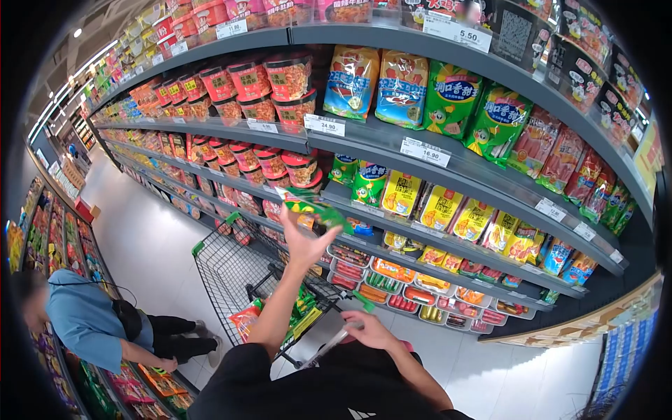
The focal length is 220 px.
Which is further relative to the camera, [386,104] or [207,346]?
[207,346]

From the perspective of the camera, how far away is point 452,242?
57.3 cm

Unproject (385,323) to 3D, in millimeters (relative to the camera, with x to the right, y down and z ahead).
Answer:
(349, 778, 1474)

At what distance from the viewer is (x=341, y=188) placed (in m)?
0.681

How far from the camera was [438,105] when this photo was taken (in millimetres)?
401

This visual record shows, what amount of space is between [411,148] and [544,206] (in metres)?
0.346

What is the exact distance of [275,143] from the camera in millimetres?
555

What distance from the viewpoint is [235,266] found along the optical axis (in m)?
1.166

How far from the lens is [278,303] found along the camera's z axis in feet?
1.410

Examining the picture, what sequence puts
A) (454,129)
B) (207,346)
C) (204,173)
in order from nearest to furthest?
(454,129) < (204,173) < (207,346)

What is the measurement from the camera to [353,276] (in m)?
1.215

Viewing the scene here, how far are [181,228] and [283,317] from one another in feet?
6.438

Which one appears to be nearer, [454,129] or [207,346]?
[454,129]

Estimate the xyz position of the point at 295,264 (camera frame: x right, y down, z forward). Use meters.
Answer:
(-0.094, 0.095, 0.451)

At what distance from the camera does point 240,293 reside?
1115 mm

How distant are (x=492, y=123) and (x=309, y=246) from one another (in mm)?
487

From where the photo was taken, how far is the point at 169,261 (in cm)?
173.6

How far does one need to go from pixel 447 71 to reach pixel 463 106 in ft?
0.285

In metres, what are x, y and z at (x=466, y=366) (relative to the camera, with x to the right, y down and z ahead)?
(0.945, 1.090, 1.117)

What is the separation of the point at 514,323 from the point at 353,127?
54.89 inches

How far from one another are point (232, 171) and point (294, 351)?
1196mm

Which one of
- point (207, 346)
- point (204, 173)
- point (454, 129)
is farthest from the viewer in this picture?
point (207, 346)
